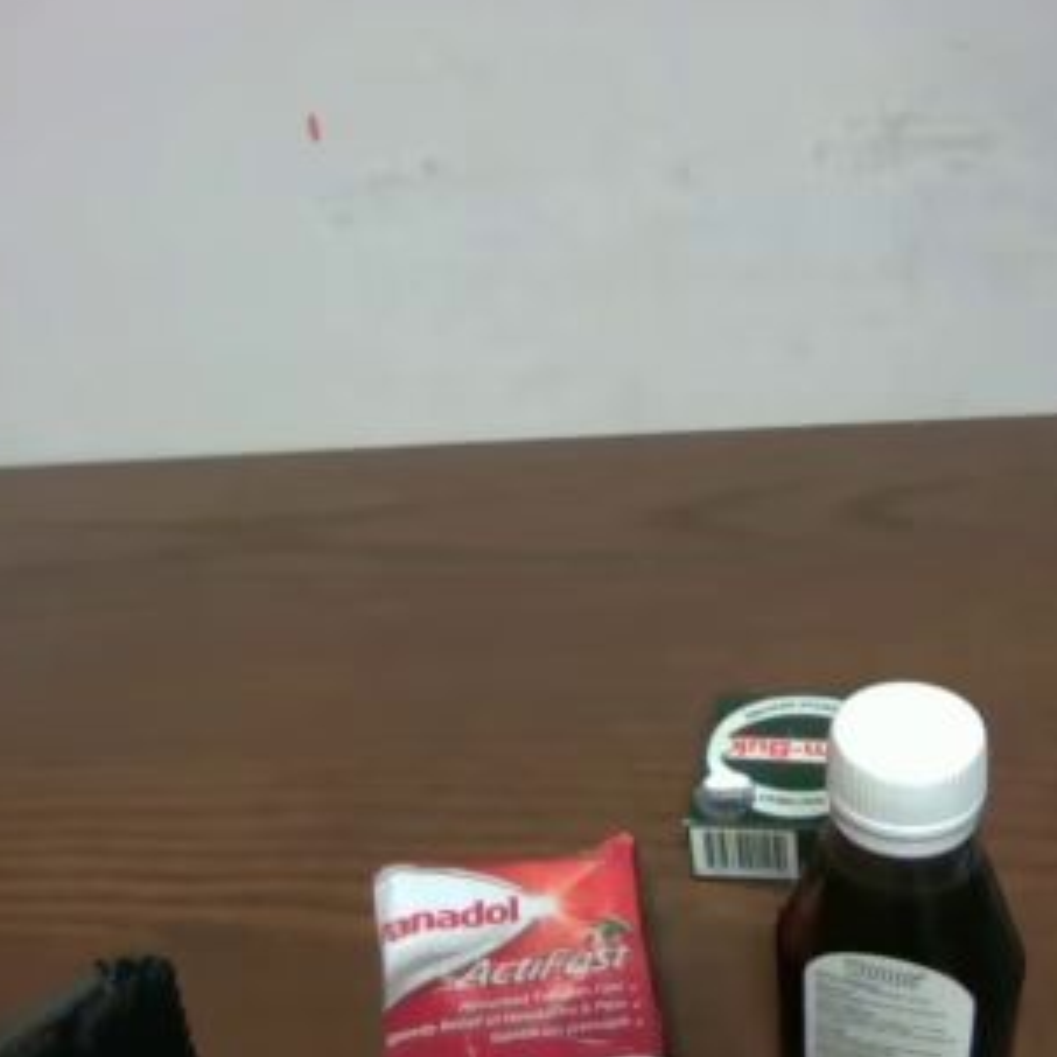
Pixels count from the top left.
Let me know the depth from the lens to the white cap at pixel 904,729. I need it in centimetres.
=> 21.4cm
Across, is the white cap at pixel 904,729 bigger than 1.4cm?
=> yes
